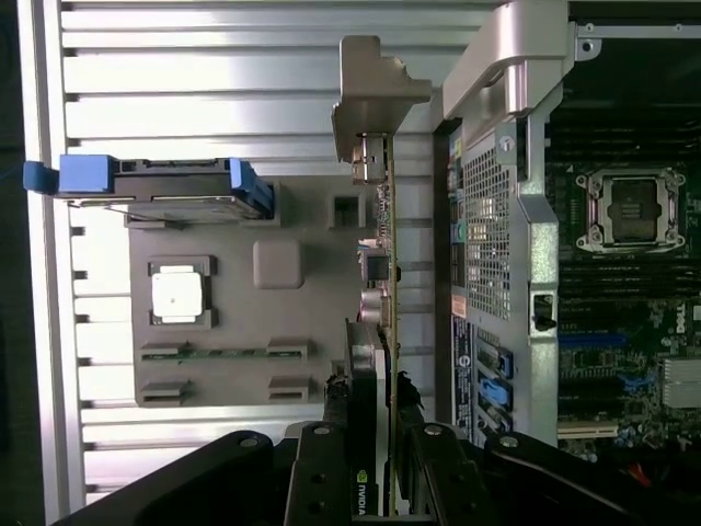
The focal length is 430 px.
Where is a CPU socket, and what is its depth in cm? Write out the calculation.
Location: (631, 203)
Edge pixels: (587, 211), (678, 211)
Apparent span = 678 - 587 = 91 px
Real span ≈ 8.5 cm
Distance = focal length × real span / apparent span = 430 × 8.5 / 91 = 40.2 cm
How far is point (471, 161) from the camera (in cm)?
32.8
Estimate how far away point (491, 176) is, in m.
0.291
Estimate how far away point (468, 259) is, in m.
0.343
